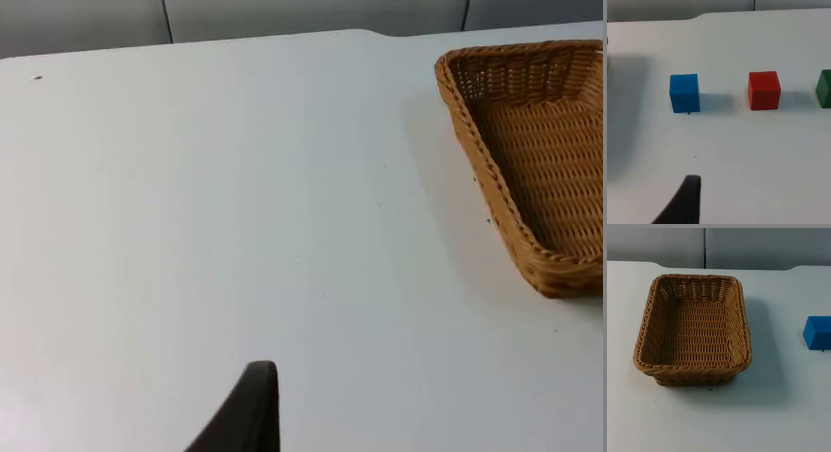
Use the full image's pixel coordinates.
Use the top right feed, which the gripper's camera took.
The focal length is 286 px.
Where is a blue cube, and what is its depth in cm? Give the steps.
Position in the image: (684, 94)
Endpoints: (683, 74), (685, 112)
Size in pixels = √((685 − 683)² + (112 − 74)²) = 38 px
Actual size ≈ 6.6 cm
Distance = focal length × actual size / size in pixels = 286 × 6.6 / 38 = 49.7 cm
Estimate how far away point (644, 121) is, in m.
0.49
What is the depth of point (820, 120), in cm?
48.0
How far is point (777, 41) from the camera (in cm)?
63.2
